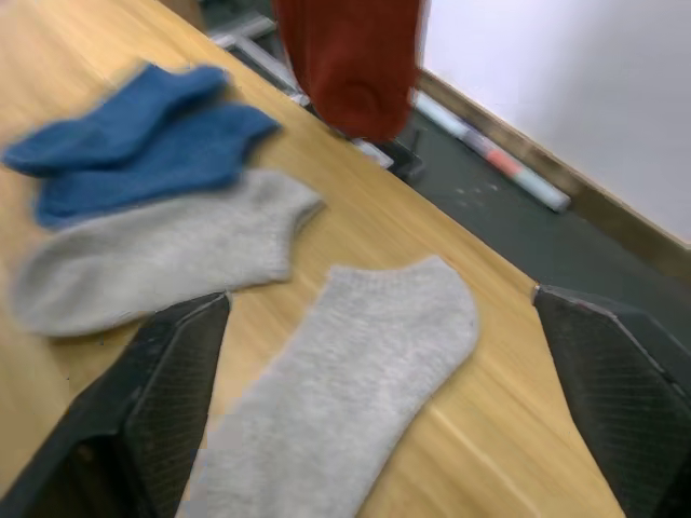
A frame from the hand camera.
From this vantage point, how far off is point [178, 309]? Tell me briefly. Approximately 8.8 cm.
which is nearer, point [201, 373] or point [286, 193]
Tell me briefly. Point [201, 373].
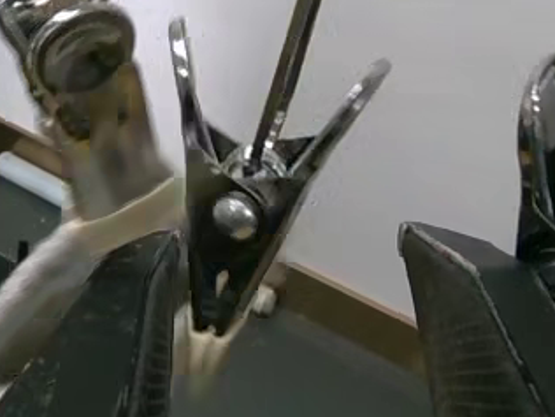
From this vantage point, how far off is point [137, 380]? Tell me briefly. Approximately 6.8 cm.
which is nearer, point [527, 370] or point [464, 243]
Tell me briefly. Point [527, 370].
